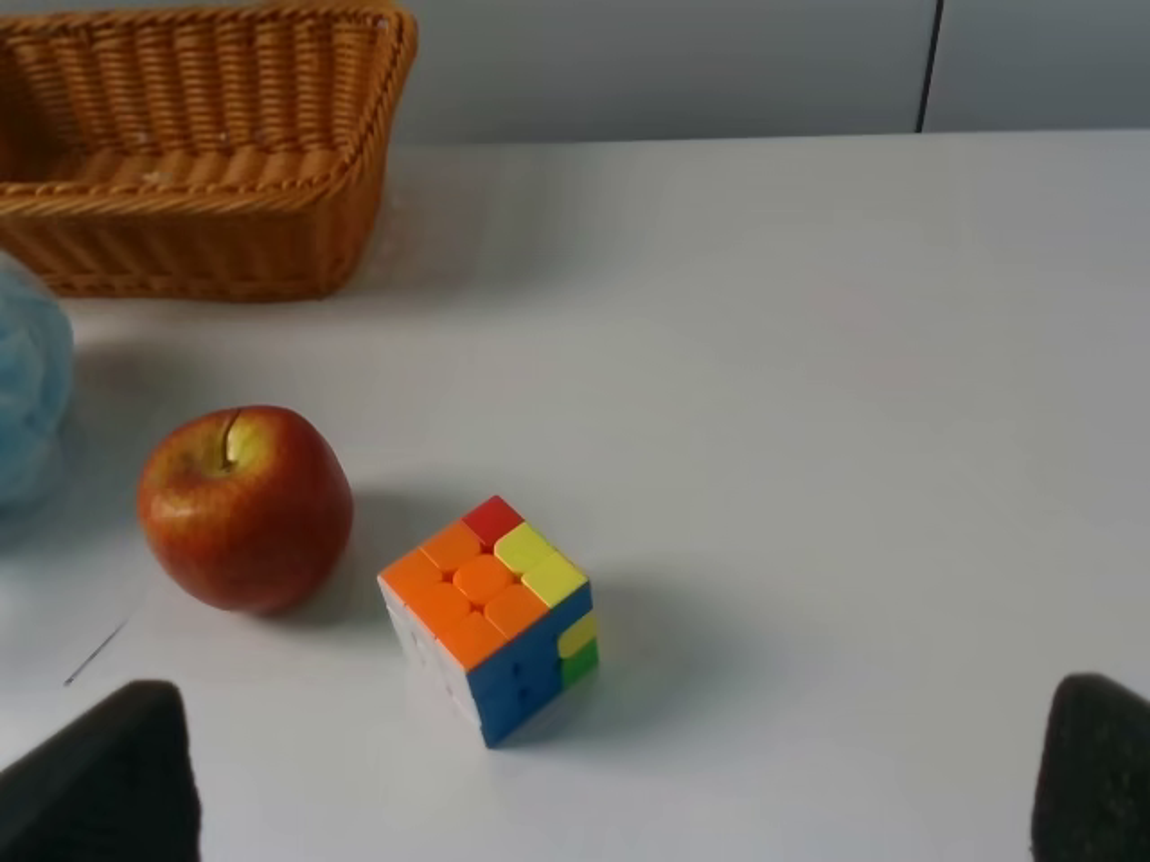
Against the colourful puzzle cube @ column 489, row 606, is the orange wicker basket @ column 193, row 153 farther from or nearer to the camera? Reply farther or closer.
Farther
Which is it in the photo: is the colourful puzzle cube @ column 489, row 606 to the left or to the right of the orange wicker basket @ column 193, row 153?
Right
Is the colourful puzzle cube @ column 489, row 606 narrow enough for a parallel gripper with a 0.03 m stroke? Answer yes or no.
No
Up or down: where is the colourful puzzle cube @ column 489, row 606 in the image relative to the orange wicker basket @ column 193, row 153?
Down
